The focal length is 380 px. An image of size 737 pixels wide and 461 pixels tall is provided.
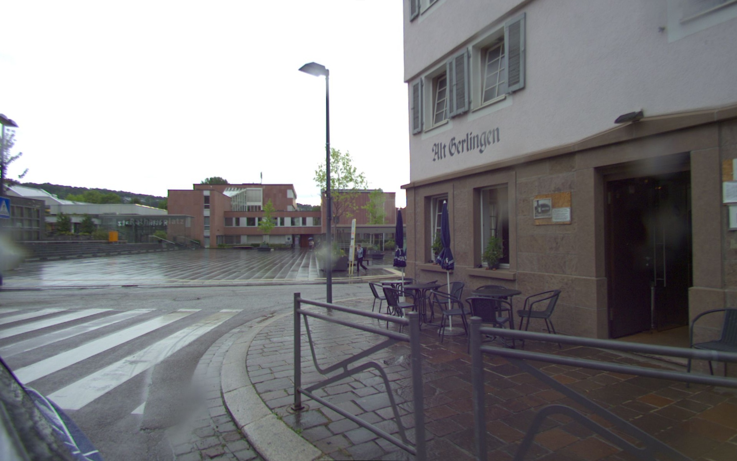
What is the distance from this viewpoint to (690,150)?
416cm

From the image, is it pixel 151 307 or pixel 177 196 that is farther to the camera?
pixel 177 196

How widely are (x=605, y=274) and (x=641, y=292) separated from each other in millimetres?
853

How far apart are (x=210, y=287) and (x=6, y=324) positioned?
28.0 feet

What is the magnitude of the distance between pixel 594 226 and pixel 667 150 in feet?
3.93

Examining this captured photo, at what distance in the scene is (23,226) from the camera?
3309 cm

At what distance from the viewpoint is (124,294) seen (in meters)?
13.5

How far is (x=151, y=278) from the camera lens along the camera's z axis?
62.0 feet

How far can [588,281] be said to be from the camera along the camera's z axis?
5142mm

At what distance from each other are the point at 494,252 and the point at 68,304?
11.3 metres

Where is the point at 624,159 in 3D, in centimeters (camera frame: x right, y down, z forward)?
(327, -85, 477)

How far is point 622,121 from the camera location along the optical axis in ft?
15.9

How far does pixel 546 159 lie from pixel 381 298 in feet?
26.0

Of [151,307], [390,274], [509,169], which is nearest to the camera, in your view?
[509,169]

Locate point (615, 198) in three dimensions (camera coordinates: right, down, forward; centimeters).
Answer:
(343, -40, 520)

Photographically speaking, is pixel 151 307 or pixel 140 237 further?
pixel 140 237

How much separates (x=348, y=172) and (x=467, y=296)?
17.0 meters

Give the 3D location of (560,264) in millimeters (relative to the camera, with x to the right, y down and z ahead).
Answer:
(2864, 503, 5560)

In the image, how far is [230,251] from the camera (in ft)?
223

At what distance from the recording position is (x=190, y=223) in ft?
207

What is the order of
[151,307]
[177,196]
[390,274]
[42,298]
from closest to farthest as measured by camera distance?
[151,307] < [42,298] < [390,274] < [177,196]

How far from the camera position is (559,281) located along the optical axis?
18.2 feet

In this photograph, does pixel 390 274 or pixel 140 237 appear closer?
pixel 390 274
